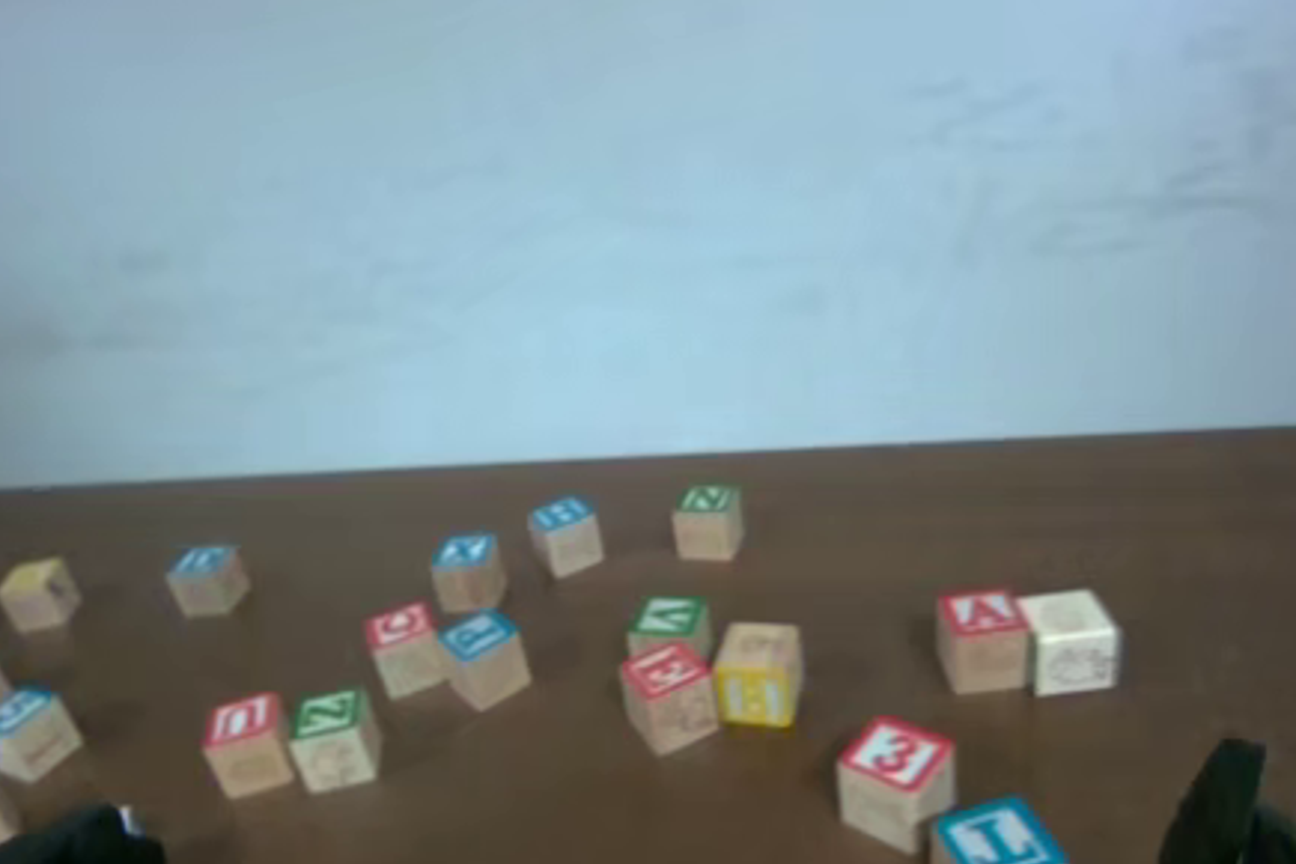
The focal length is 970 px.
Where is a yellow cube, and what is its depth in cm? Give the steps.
Position in the image: (758, 659)
Endpoints: (759, 624), (759, 725)
Span in pixels = 725 - 624 = 101 px
Physical span ≈ 4.3 cm
Depth = focal length * physical span / span in pixels = 970 * 4.3 / 101 = 41.3 cm
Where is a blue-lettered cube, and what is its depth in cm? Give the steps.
Position in the image: (487, 662)
Endpoints: (466, 619), (506, 699)
Span in pixels = sqrt((506 - 466)^2 + (699 - 619)^2) = 89 px
Physical span ≈ 4.2 cm
Depth = focal length * physical span / span in pixels = 970 * 4.2 / 89 = 45.8 cm
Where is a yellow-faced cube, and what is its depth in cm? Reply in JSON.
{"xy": [37, 591], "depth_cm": 58.5}
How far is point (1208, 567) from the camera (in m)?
0.453
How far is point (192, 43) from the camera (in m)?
0.590
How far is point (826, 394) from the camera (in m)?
0.606
